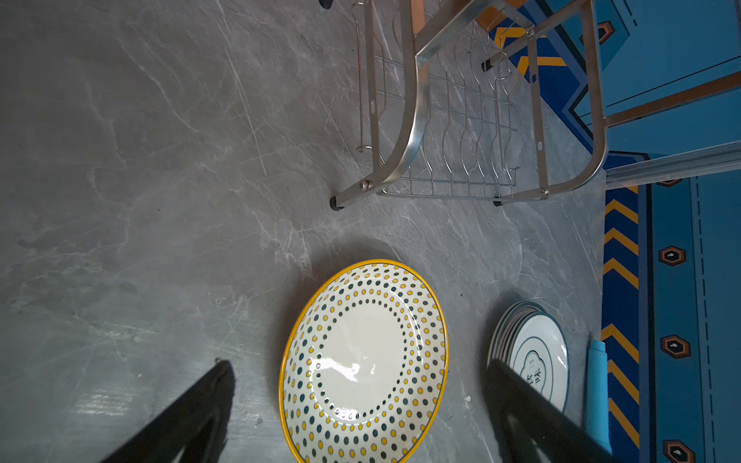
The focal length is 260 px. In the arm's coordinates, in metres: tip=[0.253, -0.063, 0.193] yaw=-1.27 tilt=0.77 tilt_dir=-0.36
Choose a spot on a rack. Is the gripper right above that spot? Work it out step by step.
Rack: at (415, 112)
Spot straight below the gripper: (261, 304)
Offset right in the picture ≈ 0.064 m
Offset up in the picture ≈ 0.130 m
Picture right, in the arm's axes = (cos(yaw), sin(yaw)) = (cos(-1.27), sin(-1.27)) = (0.296, -0.955)
Picture up, in the arm's axes = (-sin(yaw), cos(yaw)) = (0.955, 0.296)
Move = offset right × picture right + offset up × picture up = 0.064 × (0.296, -0.955) + 0.130 × (0.955, 0.296) = (0.143, -0.023) m
New position = tip + move = (0.253, -0.063) + (0.143, -0.023) = (0.396, -0.086) m
Distance to move = √(0.143² + (-0.023)²) = 0.145 m
Lined up (within 0.02 m)? 0.145 ≥ 0.02, so no
